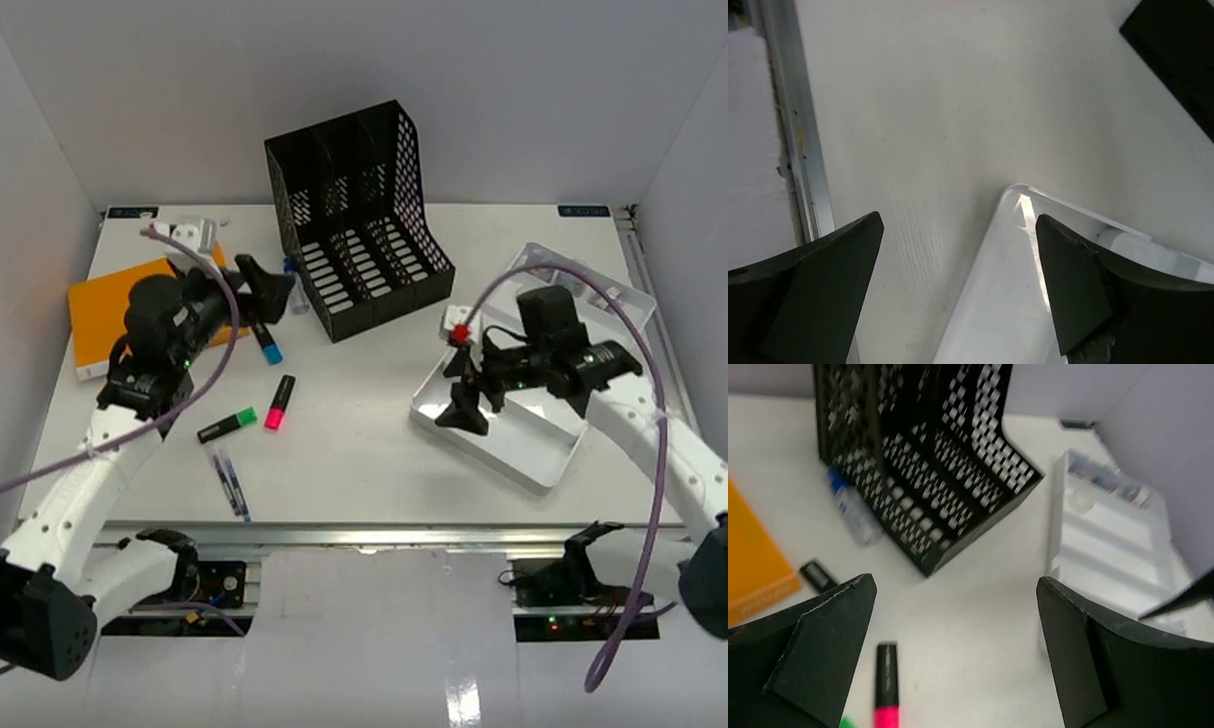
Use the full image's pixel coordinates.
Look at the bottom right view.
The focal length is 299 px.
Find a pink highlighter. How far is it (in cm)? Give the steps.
Position in the image: (885, 690)
Edges: (875, 685), (898, 685)
Span in pixels = 898 - 875 = 23 px
Real span ≈ 2.6 cm
Depth = focal length * real span / span in pixels = 299 * 2.6 / 23 = 33.8 cm
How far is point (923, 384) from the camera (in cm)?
48.8
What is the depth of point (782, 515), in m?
0.402
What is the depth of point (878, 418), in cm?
31.4
